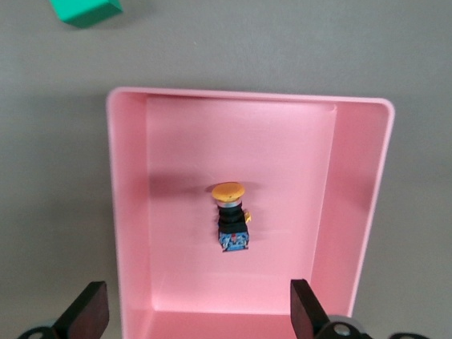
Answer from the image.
Operator: I need to line up with the green cube. How far sideways? Answer in meters. Leave out the unit. Positive means left.
Robot: 0.116
Operator: Tell me whether the green cube is above or below the gripper axis in the wrist view, and how far. Answer in meters. Leave out the unit. Positive means up.
Robot: 0.204
Operator: Would the green cube remain out ahead of the end effector after it moves 0.073 m forward?
Robot: Yes.
